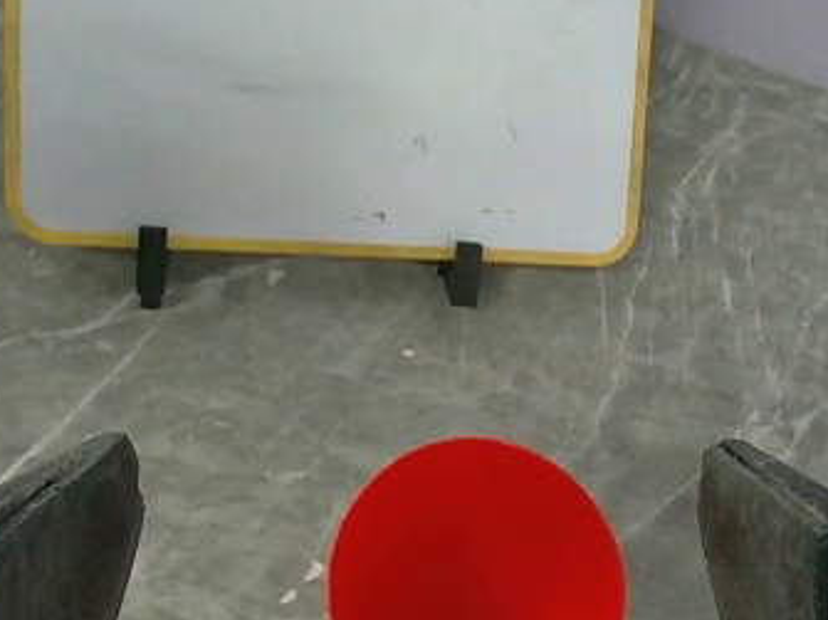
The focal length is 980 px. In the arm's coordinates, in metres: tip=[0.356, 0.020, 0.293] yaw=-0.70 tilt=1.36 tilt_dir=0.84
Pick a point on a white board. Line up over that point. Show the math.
White board: pixel (342, 23)
Spot straight below the gripper: (363, 613)
Gap right in the picture ≈ -0.018 m
Gap up in the picture ≈ 0.284 m
Picture right, in the arm's axes = (cos(yaw), sin(yaw)) = (cos(-0.70), sin(-0.70)) = (0.765, -0.644)
Picture up, in the arm's axes = (-sin(yaw), cos(yaw)) = (0.644, 0.765)
Move = gap right × picture right + gap up × picture up = -0.018 × (0.765, -0.644) + 0.284 × (0.644, 0.765) = (0.169, 0.229) m
Goal = tip + move = (0.356, 0.020) + (0.169, 0.229) = (0.525, 0.249) m
Length of the move = √(0.169² + 0.229²) = 0.285 m
Lined up before moving (within 0.02 m)? 0.285 ≥ 0.02, so no
